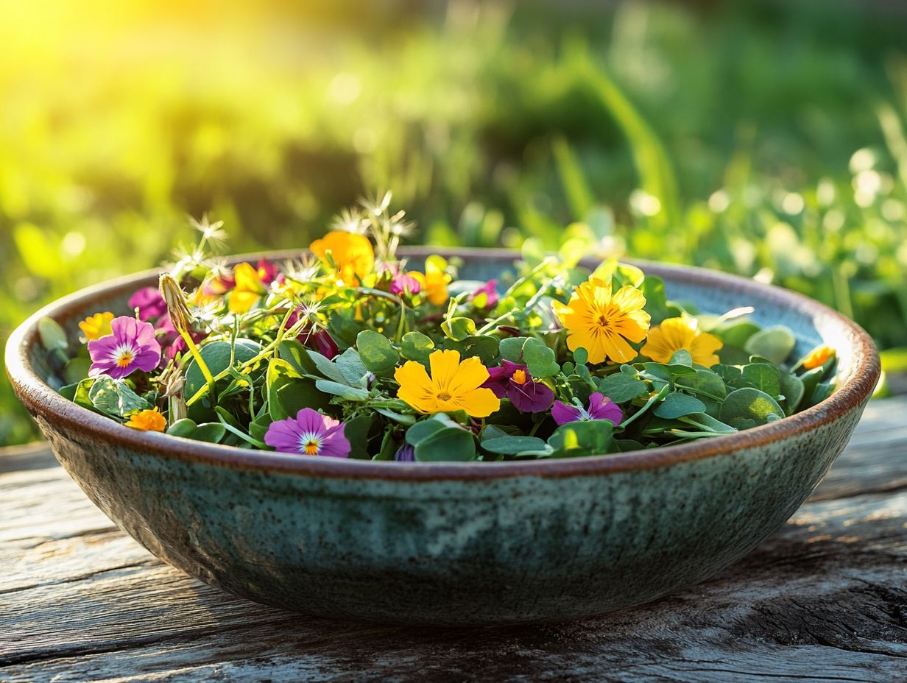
### From end to end, how long is the green leaf @ (218,361)? Use inches.
approx. 1.1 inches

### From end to end, how long is the yellow flower @ (446,386)? Use inches.
approx. 1.3 inches

### From end to end, how long is the magenta flower @ (308,436)? Use inches.
approx. 1.0 inches

### How far off is the yellow flower @ (446,386) from whoever took this picture? Use inches.
approx. 19.5 inches

### From the camera, how far is the ceramic bowl @ (457,503)? Use inches.
approx. 17.4 inches

